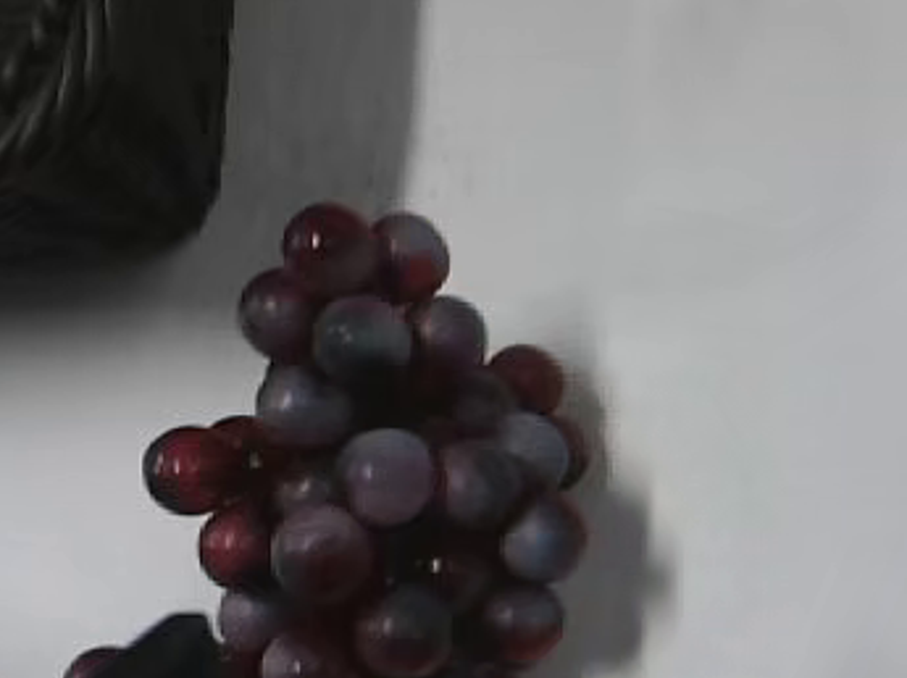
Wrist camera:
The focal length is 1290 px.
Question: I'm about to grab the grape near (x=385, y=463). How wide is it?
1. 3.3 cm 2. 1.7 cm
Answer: 2.

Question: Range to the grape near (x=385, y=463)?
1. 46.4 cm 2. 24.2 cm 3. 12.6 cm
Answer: 2.

